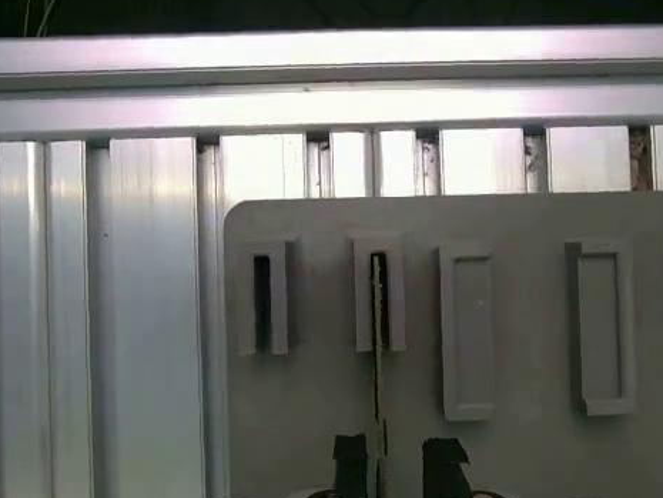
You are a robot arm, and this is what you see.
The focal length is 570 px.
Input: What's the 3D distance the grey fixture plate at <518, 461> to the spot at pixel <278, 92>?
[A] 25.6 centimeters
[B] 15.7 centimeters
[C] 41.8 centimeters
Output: B
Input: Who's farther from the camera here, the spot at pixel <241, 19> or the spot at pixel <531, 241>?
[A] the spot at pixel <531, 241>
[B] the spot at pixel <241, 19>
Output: B
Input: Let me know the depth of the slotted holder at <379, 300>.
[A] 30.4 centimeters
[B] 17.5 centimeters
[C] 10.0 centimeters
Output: B
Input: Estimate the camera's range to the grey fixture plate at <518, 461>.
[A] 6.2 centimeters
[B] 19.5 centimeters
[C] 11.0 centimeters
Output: B
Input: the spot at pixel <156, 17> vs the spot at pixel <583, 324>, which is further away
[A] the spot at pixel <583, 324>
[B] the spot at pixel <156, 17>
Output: B
